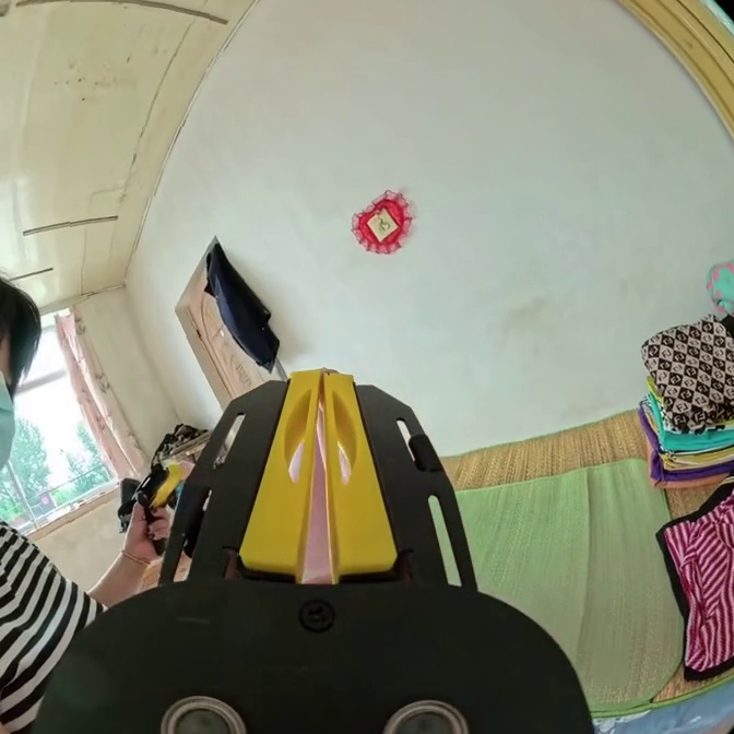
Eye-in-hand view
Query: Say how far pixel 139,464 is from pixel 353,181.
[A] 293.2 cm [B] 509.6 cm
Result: A
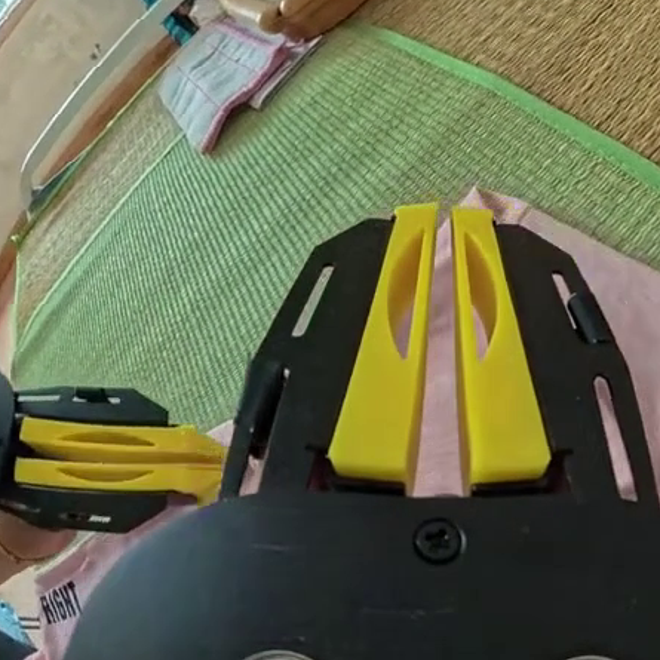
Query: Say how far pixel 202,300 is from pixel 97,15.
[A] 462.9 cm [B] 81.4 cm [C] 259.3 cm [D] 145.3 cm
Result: C
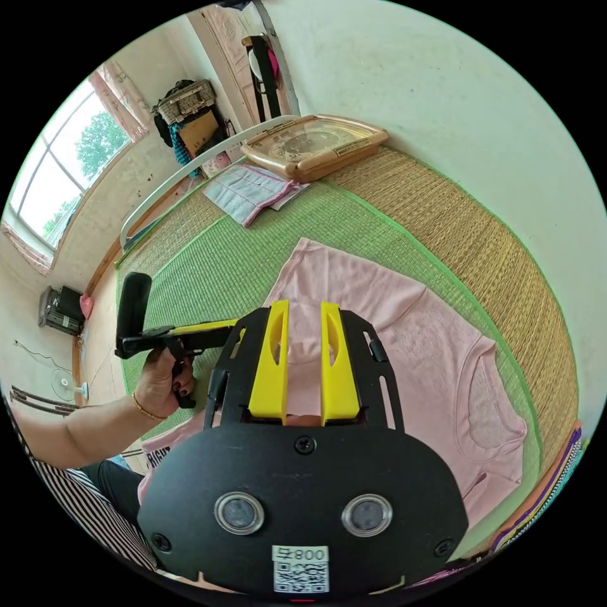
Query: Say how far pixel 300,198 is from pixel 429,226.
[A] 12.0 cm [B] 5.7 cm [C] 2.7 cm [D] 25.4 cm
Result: D
